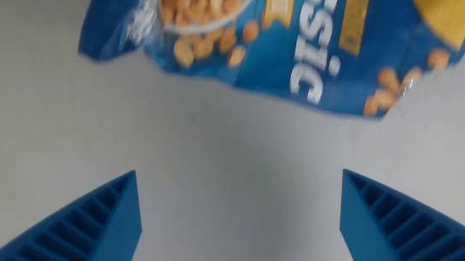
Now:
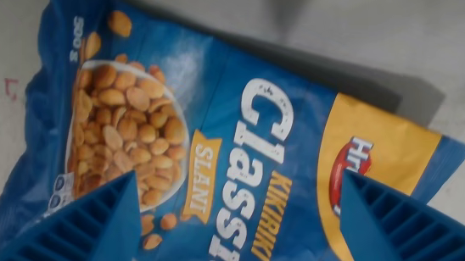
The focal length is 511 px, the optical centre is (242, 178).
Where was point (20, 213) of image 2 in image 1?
[113, 12]
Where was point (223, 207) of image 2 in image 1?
[306, 0]
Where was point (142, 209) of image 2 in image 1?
[222, 21]
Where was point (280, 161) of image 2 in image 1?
out of view
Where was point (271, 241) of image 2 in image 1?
[360, 27]
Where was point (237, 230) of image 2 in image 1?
[322, 24]
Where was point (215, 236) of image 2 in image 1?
[299, 36]
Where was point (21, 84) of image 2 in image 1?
out of view
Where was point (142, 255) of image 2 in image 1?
[227, 73]
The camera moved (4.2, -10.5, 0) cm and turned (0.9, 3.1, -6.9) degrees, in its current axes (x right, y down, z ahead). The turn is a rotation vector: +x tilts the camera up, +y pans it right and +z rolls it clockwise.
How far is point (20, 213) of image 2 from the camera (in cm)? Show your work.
Same point in image 1: (113, 12)
Lens distortion: small
With the camera's turn undone = (113, 12) rotated by (-0.9, -3.1, 6.9) degrees = (105, 2)
Parallax in y = 2 - 213 = -211 px
Pixels from centre = 2 - 178 = -176 px
Depth = (focal length × move down - pixels from centre × move ahead) / parallax = (511 × (-10.5) - (-176) × 0) / (-211) = (-5365.5 - 0) / (-211) = -5365.5 / (-211) = 25.4 cm
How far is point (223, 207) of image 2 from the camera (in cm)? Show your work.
Same point in image 1: (306, 0)
Lens distortion: small
With the camera's turn undone = (306, 0) rotated by (-0.9, -3.1, 6.9) degrees = (298, 17)
Parallax in y = 17 - 207 = -190 px
Pixels from centre = 17 - 178 = -161 px
Depth = (focal length × move down - pixels from centre × move ahead) / parallax = (511 × (-10.5) - (-161) × 0) / (-190) = (-5365.5 - 0) / (-190) = -5365.5 / (-190) = 28.2 cm
